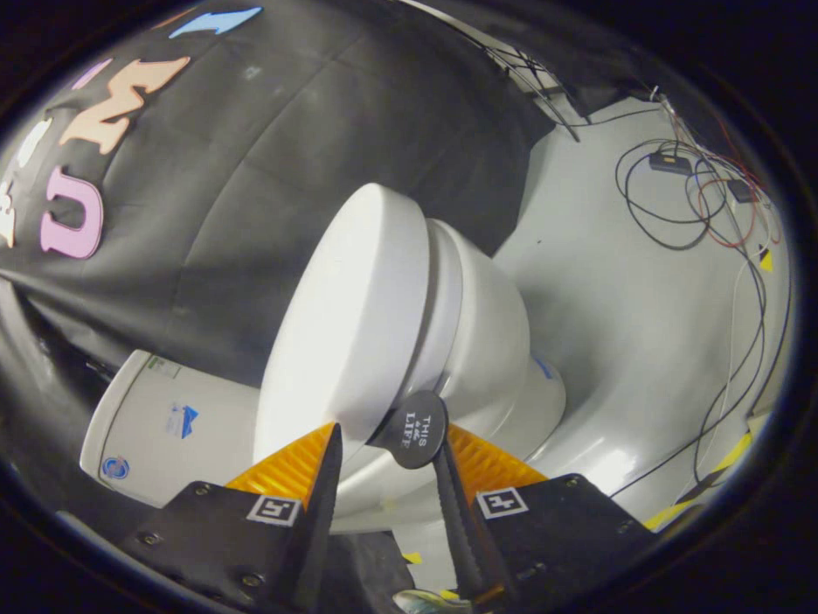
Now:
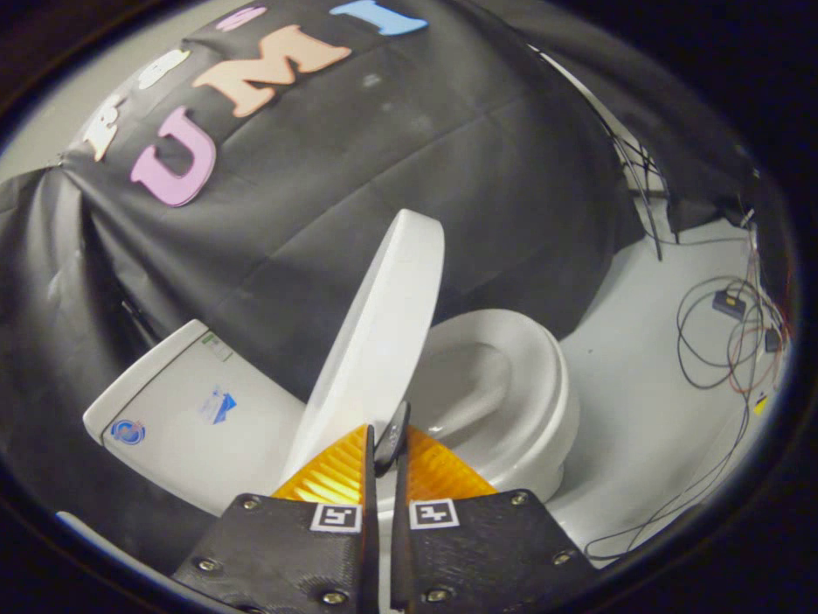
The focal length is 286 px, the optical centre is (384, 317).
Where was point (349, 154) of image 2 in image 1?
[213, 142]
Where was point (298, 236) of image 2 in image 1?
[200, 235]
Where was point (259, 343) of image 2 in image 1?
[217, 351]
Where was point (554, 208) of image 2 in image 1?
[438, 118]
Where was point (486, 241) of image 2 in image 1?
[380, 172]
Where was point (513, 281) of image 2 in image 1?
[427, 201]
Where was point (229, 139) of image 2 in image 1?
[106, 176]
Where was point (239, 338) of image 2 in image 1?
[198, 354]
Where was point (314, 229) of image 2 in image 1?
[210, 223]
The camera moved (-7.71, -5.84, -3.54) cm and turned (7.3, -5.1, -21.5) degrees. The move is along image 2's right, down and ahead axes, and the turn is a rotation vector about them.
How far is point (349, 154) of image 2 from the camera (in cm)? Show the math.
Same point in image 1: (213, 142)
Lens distortion: too large to triangulate
Depth by eye ≈ 54.6 cm
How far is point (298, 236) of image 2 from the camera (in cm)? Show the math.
Same point in image 1: (200, 235)
Lens distortion: too large to triangulate
Depth by eye ≈ 65.3 cm
